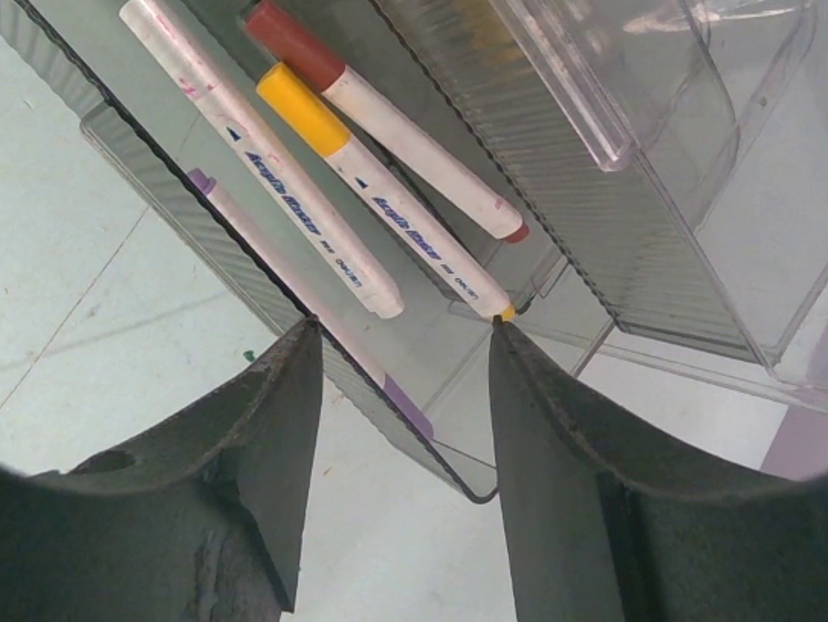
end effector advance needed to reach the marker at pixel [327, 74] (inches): 3
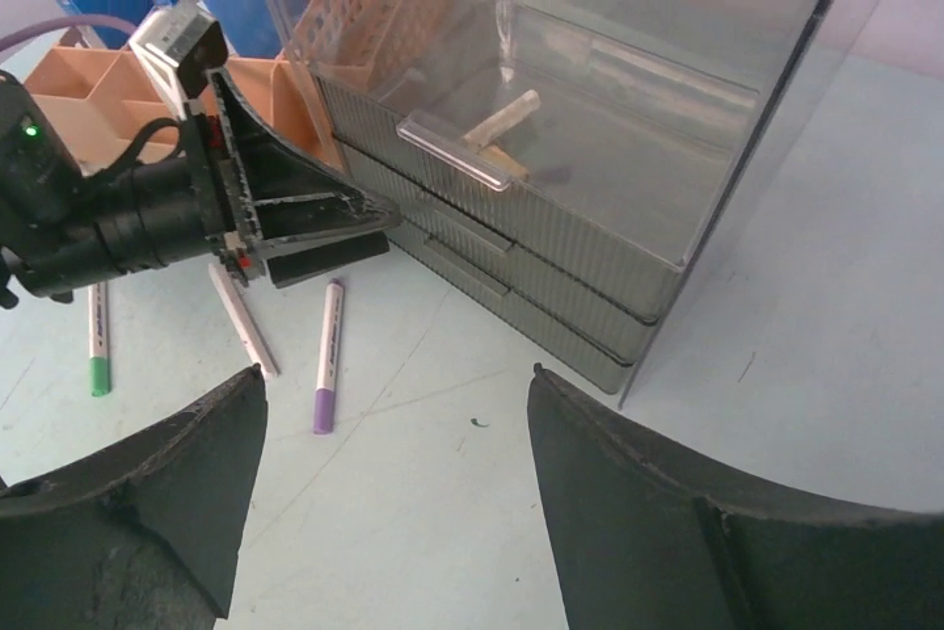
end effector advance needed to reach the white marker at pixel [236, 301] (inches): 8
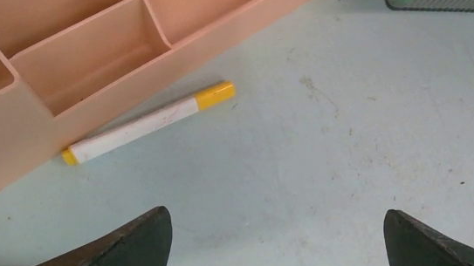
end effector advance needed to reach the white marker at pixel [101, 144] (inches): 4
